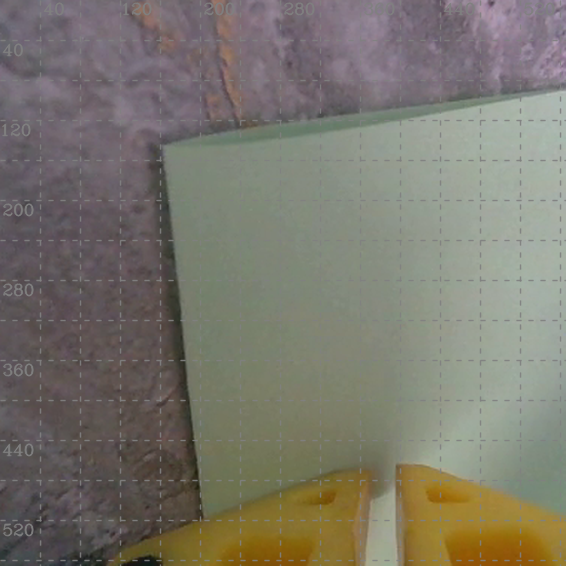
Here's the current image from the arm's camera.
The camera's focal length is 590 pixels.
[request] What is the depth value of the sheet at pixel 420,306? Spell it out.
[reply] three inches
